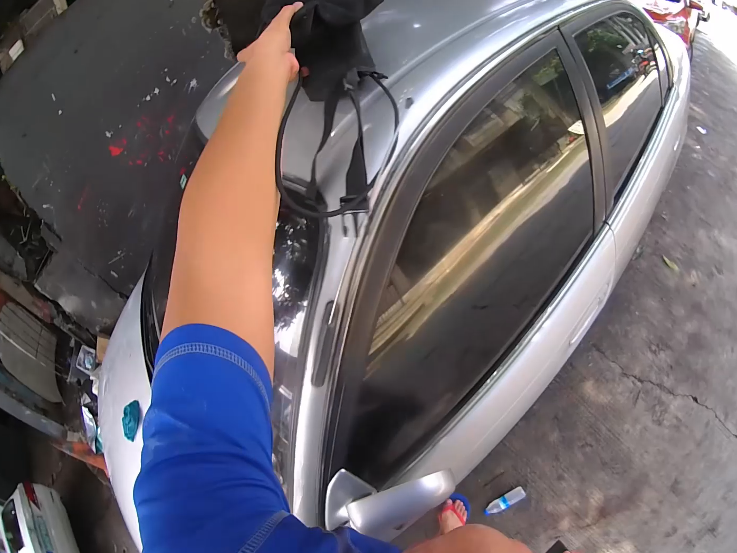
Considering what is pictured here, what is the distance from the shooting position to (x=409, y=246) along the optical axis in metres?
1.061

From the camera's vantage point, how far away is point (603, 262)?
61.3 centimetres

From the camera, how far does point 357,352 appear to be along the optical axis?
427 mm

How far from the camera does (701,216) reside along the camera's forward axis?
1125mm

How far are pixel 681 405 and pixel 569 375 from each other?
59.9 cm

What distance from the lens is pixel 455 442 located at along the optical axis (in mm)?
579

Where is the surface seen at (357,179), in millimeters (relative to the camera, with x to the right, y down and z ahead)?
(-13, -100, 326)

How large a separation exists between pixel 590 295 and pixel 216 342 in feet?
2.422

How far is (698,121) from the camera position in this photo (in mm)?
1330

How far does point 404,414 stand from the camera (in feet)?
2.681

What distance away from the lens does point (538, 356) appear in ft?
1.957

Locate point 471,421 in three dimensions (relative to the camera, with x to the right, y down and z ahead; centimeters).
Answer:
(19.5, 28.9, 57.6)

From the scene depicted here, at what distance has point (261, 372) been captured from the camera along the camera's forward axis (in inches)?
8.44

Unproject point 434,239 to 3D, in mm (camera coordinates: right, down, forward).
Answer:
(233, -132, 1133)

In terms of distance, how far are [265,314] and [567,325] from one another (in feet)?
2.074
